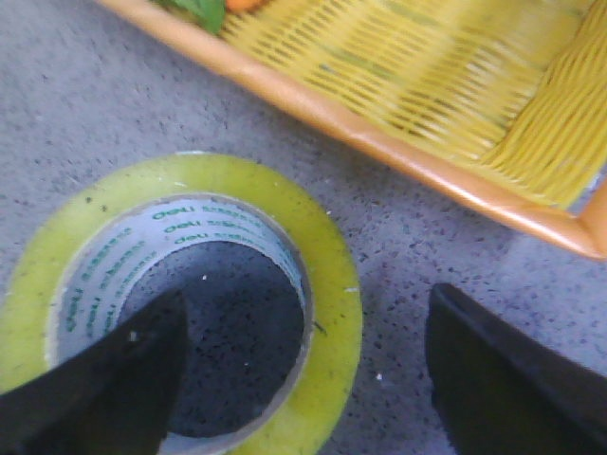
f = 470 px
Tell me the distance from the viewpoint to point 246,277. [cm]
19.2
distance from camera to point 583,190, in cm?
15.2
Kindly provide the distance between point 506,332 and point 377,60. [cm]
16.4
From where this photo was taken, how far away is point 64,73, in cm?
22.8
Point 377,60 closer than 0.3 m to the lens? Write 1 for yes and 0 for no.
1
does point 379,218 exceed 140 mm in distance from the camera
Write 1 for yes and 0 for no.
1
